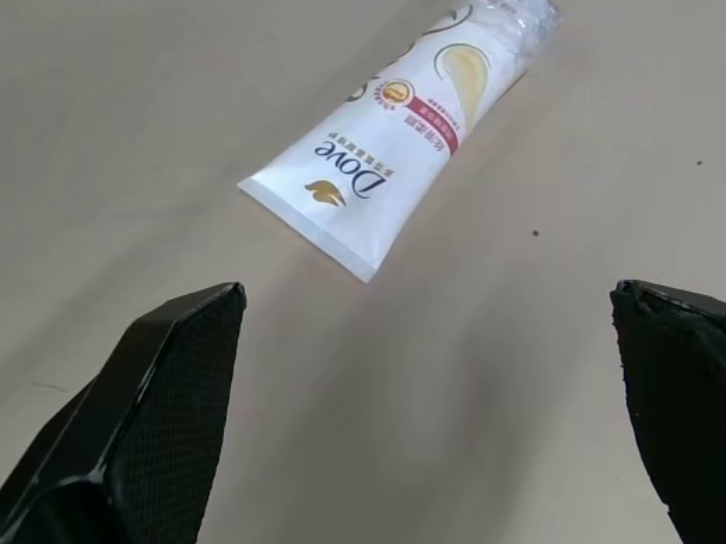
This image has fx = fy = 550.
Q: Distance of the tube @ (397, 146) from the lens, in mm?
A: Roughly 201 mm.
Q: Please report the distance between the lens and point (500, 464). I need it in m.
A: Roughly 0.16 m.
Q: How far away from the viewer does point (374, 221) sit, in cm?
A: Roughly 19 cm.
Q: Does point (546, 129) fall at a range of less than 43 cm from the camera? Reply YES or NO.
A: YES.
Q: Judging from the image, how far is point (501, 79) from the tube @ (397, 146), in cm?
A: Roughly 7 cm.
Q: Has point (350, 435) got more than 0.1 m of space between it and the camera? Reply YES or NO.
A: YES.
